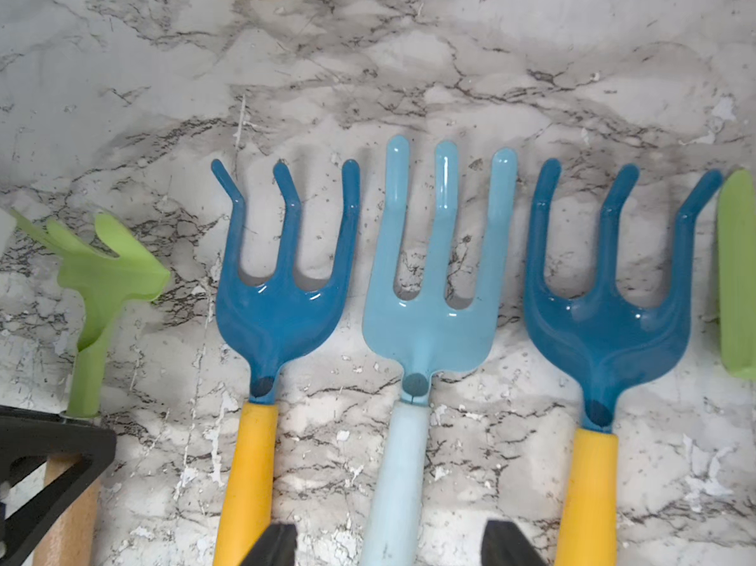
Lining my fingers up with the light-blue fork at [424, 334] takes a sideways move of 21 mm to the right.
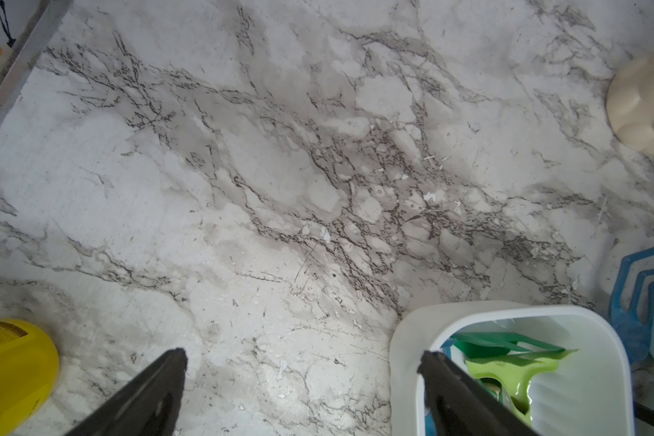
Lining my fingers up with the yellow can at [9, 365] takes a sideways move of 182 mm to the left.
